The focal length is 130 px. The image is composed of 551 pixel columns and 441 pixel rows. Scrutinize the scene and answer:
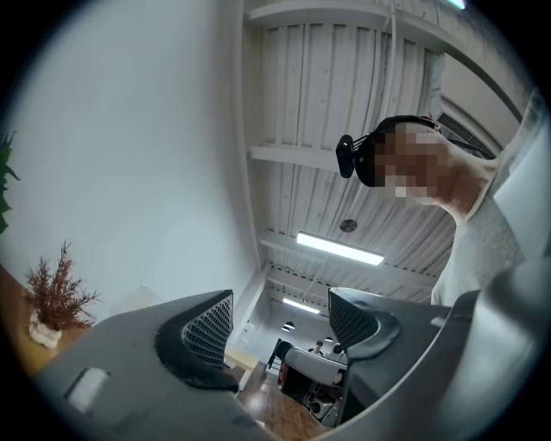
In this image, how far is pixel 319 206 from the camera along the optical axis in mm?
1860

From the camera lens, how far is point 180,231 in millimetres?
1038

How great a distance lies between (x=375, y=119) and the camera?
946 millimetres

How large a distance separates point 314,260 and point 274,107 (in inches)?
94.85

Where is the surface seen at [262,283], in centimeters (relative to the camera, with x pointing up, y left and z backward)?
(-148.2, 32.0, -289.8)

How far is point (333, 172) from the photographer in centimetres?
149.4

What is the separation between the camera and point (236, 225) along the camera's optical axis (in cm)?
189.4

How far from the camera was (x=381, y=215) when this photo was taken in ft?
4.972

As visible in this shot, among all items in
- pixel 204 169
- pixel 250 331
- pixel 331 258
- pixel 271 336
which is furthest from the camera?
pixel 271 336

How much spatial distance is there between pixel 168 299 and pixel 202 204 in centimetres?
102.7

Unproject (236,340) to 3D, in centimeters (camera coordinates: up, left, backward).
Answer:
(-239.2, 79.7, -200.5)

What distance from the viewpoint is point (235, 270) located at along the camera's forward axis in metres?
2.150

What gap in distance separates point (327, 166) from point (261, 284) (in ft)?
9.034

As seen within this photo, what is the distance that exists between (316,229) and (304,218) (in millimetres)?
294

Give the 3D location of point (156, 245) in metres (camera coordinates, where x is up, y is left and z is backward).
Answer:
(-0.197, 0.961, -0.838)

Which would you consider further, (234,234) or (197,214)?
(234,234)

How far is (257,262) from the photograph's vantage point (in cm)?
291.3

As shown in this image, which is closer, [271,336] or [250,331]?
[250,331]

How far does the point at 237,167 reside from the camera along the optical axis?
5.090 feet

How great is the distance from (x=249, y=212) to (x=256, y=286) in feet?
6.082

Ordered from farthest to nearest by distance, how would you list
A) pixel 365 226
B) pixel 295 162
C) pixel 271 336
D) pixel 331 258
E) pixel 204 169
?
pixel 271 336 > pixel 331 258 > pixel 365 226 > pixel 295 162 > pixel 204 169

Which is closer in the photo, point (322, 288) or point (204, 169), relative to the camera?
point (204, 169)

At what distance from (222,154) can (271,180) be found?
0.817 m
